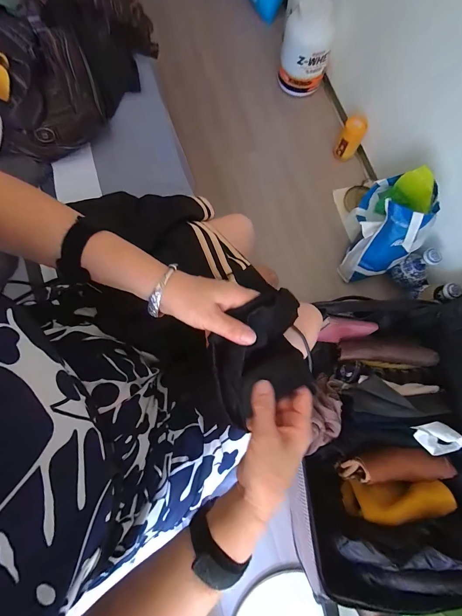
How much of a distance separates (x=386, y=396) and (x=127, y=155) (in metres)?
0.855

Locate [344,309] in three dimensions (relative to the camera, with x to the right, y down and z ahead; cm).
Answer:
(33.2, 0.6, 83.0)

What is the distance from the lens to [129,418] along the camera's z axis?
0.332 m

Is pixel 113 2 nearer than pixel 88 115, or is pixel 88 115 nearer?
pixel 88 115

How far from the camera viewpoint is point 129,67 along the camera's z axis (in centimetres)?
71.0

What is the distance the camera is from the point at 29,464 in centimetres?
17.5

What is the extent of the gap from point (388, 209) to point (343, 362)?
464mm

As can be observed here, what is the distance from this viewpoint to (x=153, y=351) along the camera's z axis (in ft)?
1.421

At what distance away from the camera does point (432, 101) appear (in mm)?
1478

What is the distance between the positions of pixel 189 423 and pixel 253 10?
181.2cm

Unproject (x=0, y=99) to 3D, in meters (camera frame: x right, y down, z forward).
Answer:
(-0.426, -0.385, 0.525)

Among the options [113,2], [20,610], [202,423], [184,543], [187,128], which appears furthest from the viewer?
[187,128]

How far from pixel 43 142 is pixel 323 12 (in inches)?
46.76

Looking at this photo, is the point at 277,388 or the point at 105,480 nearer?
the point at 105,480

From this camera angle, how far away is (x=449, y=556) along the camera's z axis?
60.5 cm

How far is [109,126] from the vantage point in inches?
21.65

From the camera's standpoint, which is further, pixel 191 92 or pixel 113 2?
pixel 191 92

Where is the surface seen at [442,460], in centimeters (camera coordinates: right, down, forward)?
(54.0, 38.9, 72.9)

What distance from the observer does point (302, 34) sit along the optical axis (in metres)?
1.140

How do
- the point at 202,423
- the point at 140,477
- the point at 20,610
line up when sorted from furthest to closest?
the point at 202,423
the point at 140,477
the point at 20,610

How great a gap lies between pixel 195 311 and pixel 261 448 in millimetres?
152

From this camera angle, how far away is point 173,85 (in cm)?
118.8

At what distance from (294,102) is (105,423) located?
1.551 m
